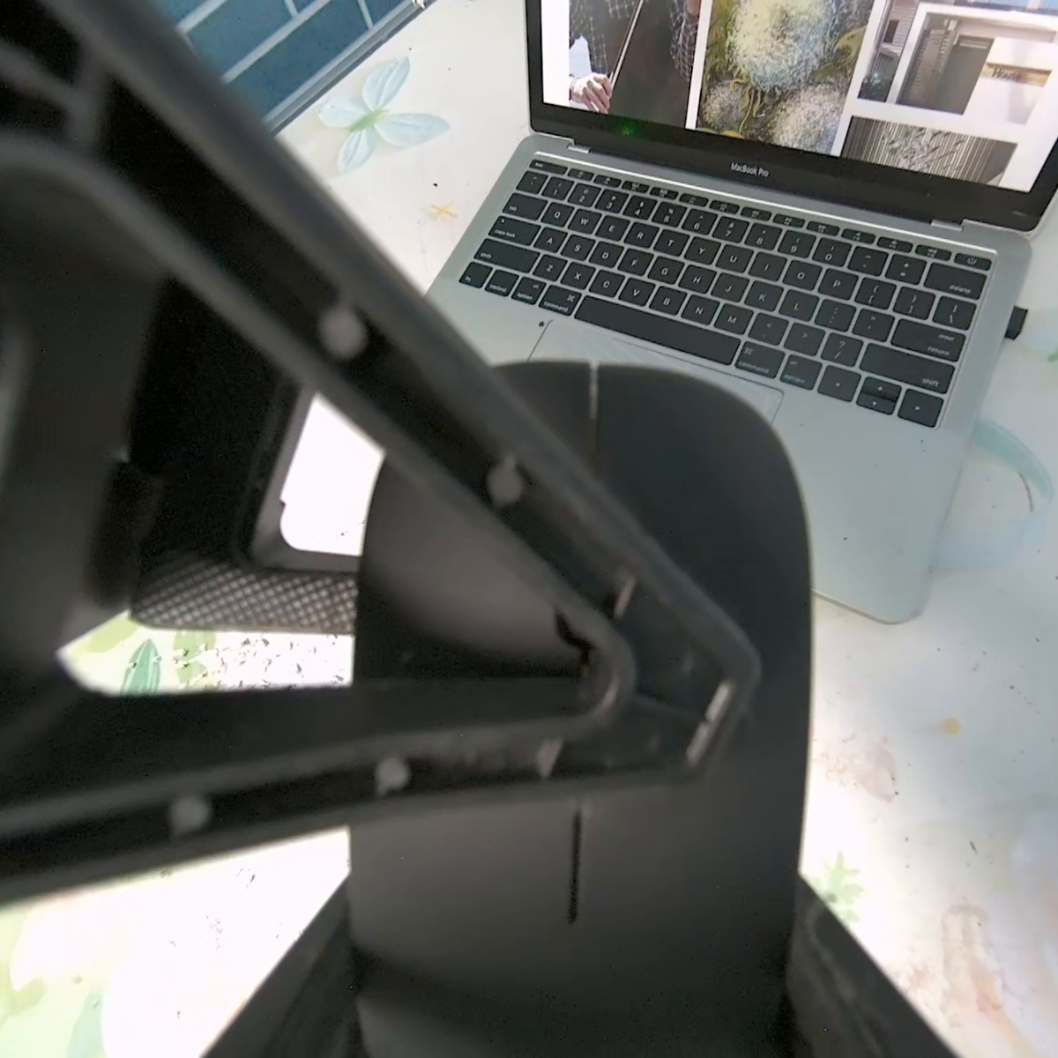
Query: If you measured the keyboard near column 810, row 302 with a tape, what would you get along its longest side? (in inches) Use a full sentence.
Result: The longest visible dimension of the keyboard near column 810, row 302 is 11.1 in.
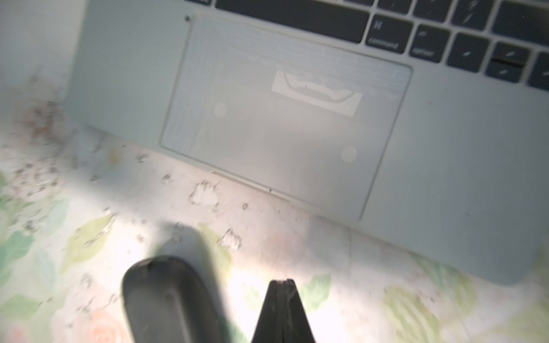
Query: If you measured the trackpad near column 284, row 106 with a tape, what would you get along its longest side? (in inches) Use a full sentence.
Result: The longest visible dimension of the trackpad near column 284, row 106 is 5.7 in.
